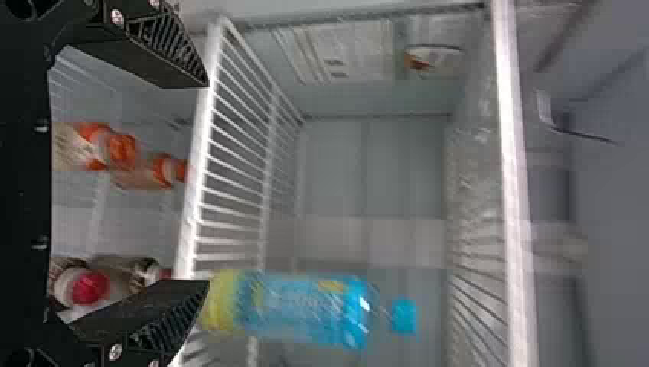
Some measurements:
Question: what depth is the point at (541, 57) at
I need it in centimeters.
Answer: 44.1 centimeters from the camera.

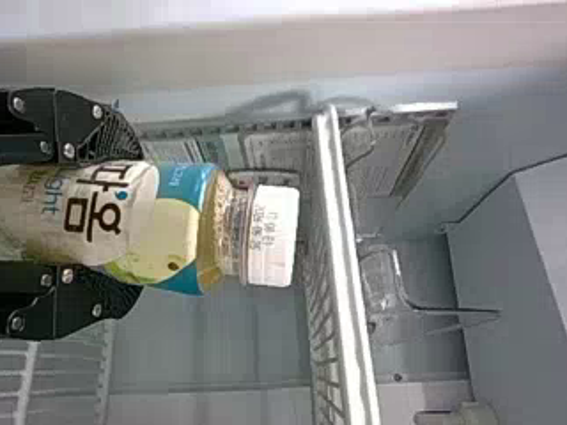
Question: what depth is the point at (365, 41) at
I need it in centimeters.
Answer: 22.3 centimeters from the camera.

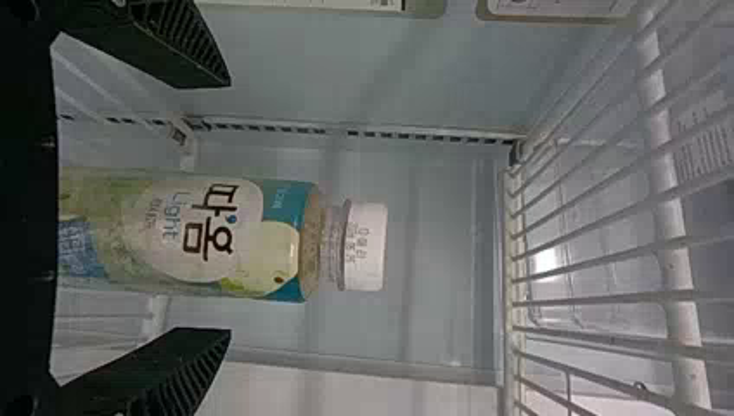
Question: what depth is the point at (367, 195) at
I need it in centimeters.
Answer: 34.0 centimeters from the camera.

